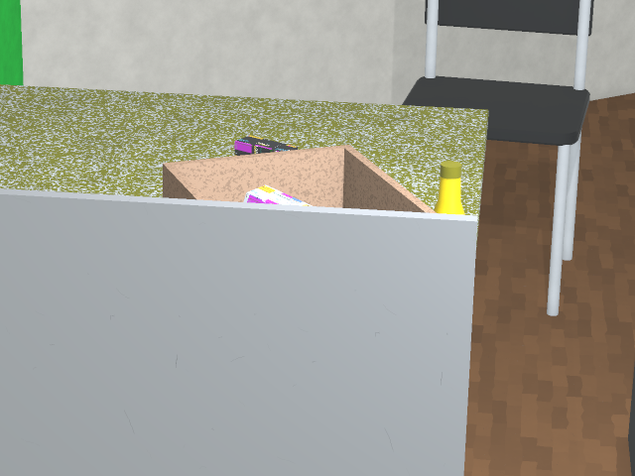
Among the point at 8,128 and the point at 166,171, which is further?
the point at 8,128

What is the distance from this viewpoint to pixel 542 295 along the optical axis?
4.601 metres

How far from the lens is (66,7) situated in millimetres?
5047

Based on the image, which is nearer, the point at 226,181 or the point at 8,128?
the point at 226,181

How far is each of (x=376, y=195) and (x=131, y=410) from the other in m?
0.614

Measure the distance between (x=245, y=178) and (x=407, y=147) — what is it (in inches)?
26.41

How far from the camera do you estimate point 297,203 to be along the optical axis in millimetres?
2630

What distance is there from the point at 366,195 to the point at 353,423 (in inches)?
23.22

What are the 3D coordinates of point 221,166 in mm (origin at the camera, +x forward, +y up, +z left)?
(2784, 108, 144)

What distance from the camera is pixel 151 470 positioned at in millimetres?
2326

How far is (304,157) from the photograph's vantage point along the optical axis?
282.9 cm

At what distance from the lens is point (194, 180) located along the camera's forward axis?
277.6 centimetres

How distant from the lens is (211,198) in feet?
9.175

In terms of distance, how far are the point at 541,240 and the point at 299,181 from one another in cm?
221.2

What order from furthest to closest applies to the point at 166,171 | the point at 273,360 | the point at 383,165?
the point at 383,165
the point at 166,171
the point at 273,360

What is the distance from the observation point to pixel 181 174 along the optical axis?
8.915 feet

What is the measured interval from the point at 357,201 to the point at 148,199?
0.666 metres

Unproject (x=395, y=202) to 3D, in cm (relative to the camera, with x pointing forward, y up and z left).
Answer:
(268.2, 5.1, -11.3)

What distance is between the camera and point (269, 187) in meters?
2.657

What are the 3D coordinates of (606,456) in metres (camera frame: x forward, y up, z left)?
(3.794, -0.447, -0.591)

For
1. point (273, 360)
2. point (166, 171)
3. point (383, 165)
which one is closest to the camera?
point (273, 360)

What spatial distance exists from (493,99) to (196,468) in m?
2.408

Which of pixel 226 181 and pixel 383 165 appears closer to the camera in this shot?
pixel 226 181
